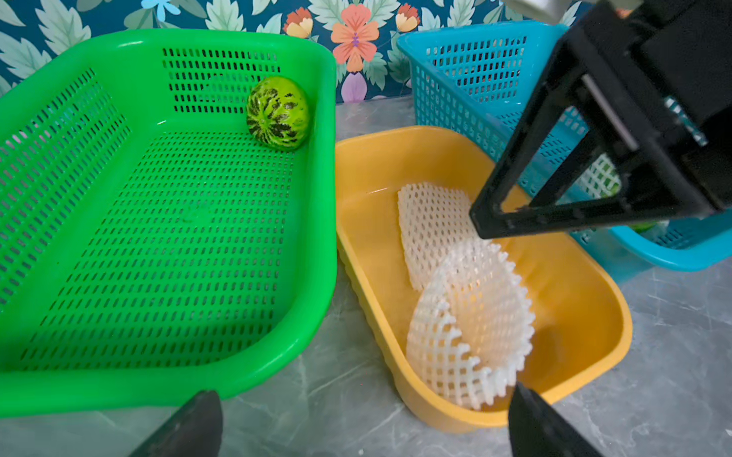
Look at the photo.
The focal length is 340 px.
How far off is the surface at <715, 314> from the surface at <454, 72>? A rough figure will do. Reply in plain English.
Straight line: 14 inches.
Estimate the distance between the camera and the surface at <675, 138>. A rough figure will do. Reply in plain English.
4 inches.
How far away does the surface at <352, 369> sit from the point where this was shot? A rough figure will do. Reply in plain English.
Maybe 10 inches.
